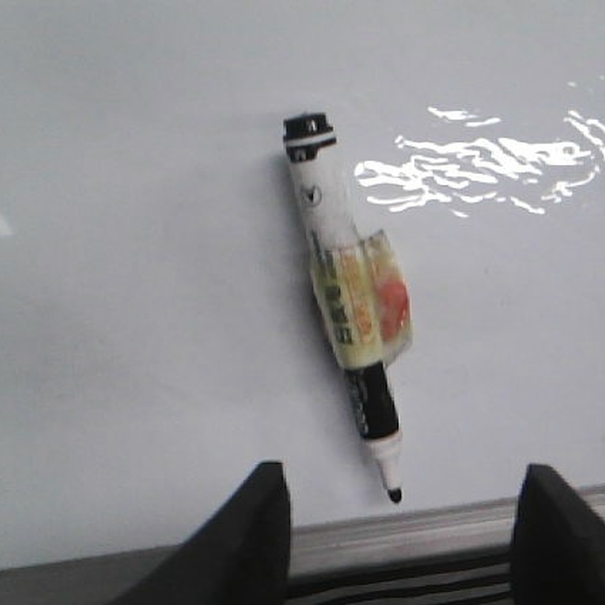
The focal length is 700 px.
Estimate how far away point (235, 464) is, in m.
0.251
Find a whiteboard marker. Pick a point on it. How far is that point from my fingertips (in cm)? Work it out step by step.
Where the fingertips would meet: at (401, 512), depth ~ 11.6 cm
Whiteboard marker: at (340, 271), depth ~ 21.0 cm
Ahead = object depth - fingertip depth = 21.0 - 11.6 = 9.4 cm
Right of the fingertips ~ -1.8 cm
Down from the fingertips ~ -4.6 cm
Straight-line distance = sqrt(ahead**2 + right**2 + down**2) = sqrt(9.4**2 + (-1.8)**2 + (-4.6)**2) = 10.6 cm
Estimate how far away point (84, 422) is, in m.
0.240
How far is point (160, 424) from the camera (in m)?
0.243
